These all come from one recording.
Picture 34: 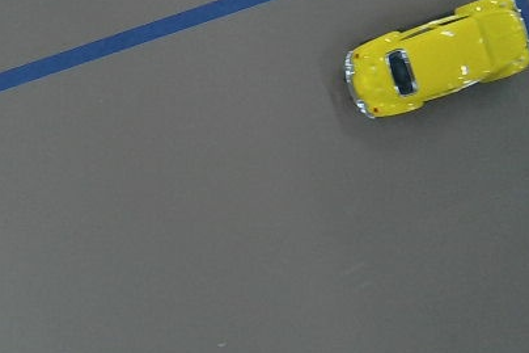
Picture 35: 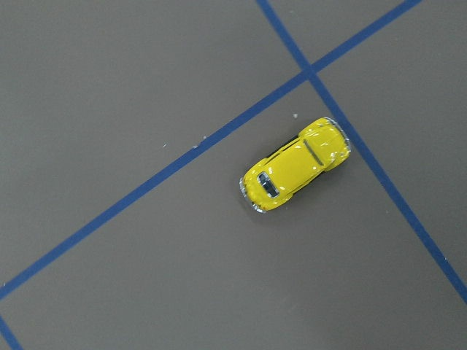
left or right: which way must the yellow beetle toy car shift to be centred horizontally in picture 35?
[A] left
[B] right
A
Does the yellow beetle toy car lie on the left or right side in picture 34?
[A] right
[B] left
A
